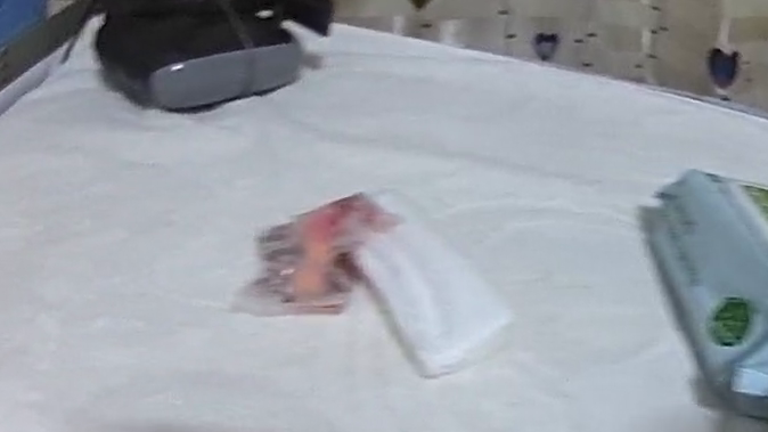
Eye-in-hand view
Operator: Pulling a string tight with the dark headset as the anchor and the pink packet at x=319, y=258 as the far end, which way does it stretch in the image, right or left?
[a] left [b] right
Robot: b
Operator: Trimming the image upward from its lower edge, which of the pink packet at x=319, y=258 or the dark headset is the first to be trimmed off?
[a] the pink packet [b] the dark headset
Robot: a
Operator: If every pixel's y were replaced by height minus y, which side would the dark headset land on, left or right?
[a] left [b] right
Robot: a
